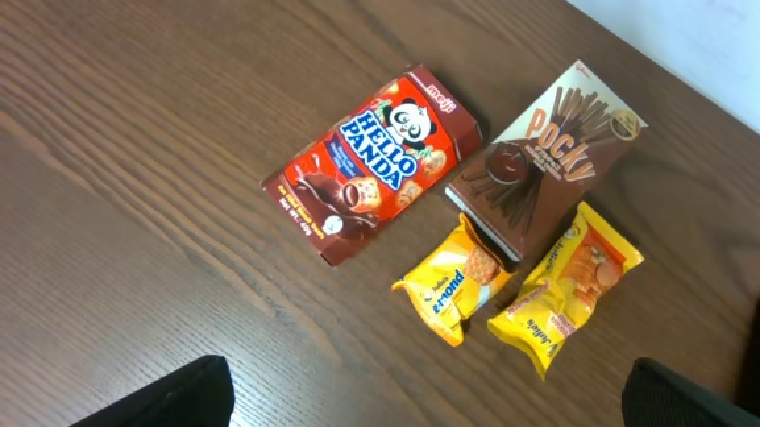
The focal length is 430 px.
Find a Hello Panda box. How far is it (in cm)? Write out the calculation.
Location: (356, 177)
Edge pixels: (298, 226), (451, 95)
Apparent size = √((451 - 298)² + (226 - 95)²) = 201 px
Physical size ≈ 13.8 cm
Depth = focal length · physical size / apparent size = 430 · 13.8 / 201 = 29.5 cm
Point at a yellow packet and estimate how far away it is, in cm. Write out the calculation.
Location: (593, 256)
Edge pixels: (515, 346), (613, 229)
Apparent size = √((613 - 515)² + (346 - 229)²) = 153 px
Physical size ≈ 11.3 cm
Depth = focal length · physical size / apparent size = 430 · 11.3 / 153 = 31.8 cm
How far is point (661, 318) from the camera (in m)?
0.336
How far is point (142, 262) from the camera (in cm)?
30.3
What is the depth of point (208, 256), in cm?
30.8
